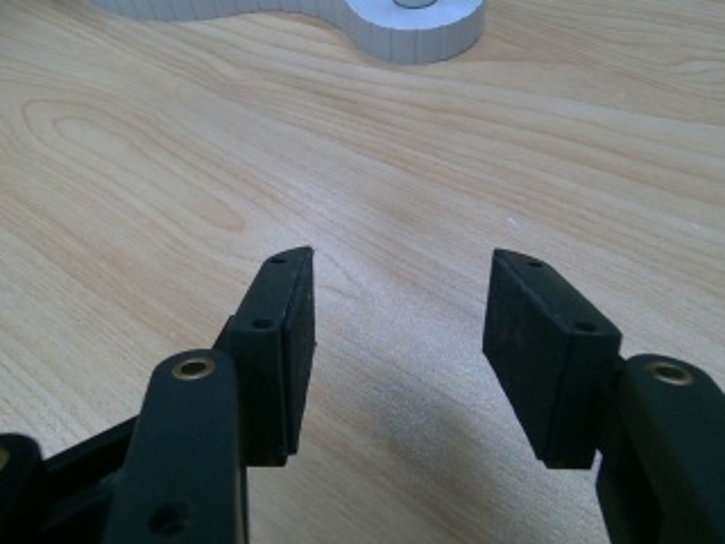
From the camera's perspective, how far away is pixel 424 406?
0.411 feet

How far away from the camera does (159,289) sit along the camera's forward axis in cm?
15.0

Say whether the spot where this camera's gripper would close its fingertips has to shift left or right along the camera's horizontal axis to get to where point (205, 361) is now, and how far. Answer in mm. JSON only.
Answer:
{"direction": "left", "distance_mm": 31}

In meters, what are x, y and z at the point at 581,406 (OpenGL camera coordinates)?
(0.033, -0.020, -0.074)

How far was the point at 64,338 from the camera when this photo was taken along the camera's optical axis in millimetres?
143

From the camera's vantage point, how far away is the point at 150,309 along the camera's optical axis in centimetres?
14.6

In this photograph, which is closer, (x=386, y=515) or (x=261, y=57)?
(x=386, y=515)

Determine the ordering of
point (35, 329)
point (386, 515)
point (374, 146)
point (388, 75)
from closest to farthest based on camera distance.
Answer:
point (386, 515)
point (35, 329)
point (374, 146)
point (388, 75)

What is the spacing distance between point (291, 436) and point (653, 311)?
0.109m

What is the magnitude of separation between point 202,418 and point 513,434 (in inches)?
3.35

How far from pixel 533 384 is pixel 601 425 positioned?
0.48 inches

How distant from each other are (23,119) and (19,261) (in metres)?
0.077

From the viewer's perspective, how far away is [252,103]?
19.5 cm

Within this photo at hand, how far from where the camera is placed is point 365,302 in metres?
0.143

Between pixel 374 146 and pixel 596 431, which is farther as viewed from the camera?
pixel 374 146

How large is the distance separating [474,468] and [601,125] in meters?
0.129

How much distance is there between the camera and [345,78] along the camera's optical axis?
20.0cm

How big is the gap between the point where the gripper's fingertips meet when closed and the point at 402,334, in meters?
0.027

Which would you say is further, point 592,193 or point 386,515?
point 592,193

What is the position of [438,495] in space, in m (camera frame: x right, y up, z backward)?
(0.018, -0.052, -0.114)

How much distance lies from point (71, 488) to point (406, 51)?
186mm

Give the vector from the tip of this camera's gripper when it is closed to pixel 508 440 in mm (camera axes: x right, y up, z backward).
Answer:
(27, -35, -7)

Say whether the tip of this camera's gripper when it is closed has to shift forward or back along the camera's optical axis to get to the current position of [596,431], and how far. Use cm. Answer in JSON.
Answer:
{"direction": "back", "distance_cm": 3.8}

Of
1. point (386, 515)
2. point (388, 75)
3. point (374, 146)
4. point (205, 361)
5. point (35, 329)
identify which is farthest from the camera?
point (388, 75)

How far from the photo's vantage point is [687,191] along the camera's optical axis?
0.157 m

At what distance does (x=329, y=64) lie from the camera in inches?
8.10

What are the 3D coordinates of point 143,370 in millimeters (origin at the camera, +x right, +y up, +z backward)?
(-61, -27, -136)
